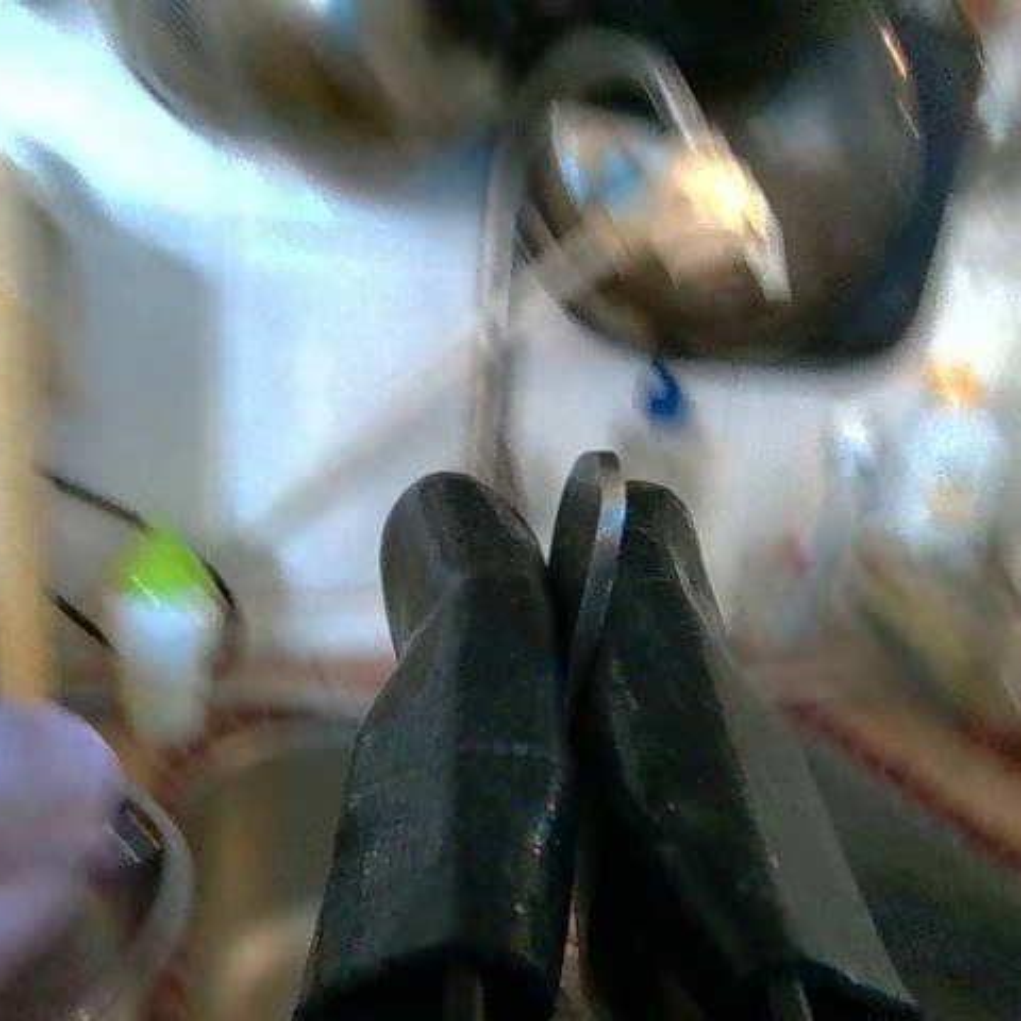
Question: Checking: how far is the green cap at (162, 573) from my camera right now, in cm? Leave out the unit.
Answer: 44.2

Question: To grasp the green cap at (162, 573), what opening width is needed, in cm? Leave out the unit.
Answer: 4.1

